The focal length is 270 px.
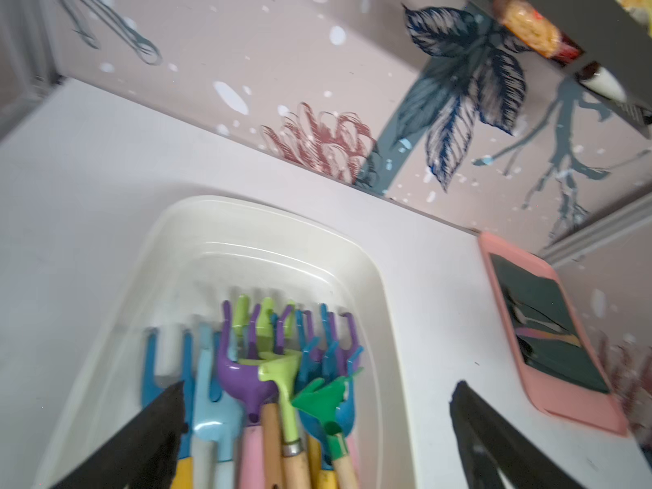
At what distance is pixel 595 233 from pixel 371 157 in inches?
25.53

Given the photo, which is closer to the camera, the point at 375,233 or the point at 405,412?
the point at 405,412

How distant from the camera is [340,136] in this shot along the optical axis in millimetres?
532

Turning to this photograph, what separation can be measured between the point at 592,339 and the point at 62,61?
1.22 meters

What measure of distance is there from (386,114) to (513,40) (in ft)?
0.69

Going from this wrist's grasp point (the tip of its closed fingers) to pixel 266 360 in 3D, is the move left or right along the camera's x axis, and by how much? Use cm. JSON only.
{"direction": "left", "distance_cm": 5.7}

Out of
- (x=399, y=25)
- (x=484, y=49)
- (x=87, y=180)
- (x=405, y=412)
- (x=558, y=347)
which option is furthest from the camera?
(x=558, y=347)

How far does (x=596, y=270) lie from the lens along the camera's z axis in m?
0.73

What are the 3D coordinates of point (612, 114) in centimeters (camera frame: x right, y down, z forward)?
(54.8, -23.3, 53.5)

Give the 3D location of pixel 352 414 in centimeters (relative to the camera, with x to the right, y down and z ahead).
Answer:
(2.8, 17.0, 29.8)

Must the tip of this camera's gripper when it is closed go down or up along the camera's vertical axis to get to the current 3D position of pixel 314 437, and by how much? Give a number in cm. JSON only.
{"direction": "down", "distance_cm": 12.5}

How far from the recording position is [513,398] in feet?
1.53

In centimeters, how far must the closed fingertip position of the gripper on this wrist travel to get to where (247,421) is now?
20.8

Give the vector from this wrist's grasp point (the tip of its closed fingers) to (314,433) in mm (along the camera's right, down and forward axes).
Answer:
(-9, 122, 172)

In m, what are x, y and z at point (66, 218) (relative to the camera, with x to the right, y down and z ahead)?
(-0.290, -0.027, 0.297)

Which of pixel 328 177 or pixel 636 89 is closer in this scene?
pixel 636 89

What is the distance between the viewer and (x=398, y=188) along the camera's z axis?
63.6 cm

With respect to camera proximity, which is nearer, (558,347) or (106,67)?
(106,67)

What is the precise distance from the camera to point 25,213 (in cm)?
28.1

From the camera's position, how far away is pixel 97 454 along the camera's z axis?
0.212 feet

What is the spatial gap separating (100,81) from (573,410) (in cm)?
97.4

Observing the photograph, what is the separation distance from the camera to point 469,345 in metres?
0.48

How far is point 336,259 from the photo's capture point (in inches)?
15.39

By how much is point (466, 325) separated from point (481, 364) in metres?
0.06

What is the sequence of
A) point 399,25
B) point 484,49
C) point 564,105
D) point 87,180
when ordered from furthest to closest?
point 564,105 > point 484,49 > point 399,25 > point 87,180

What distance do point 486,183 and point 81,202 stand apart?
0.75 m

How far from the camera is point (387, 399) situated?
304mm
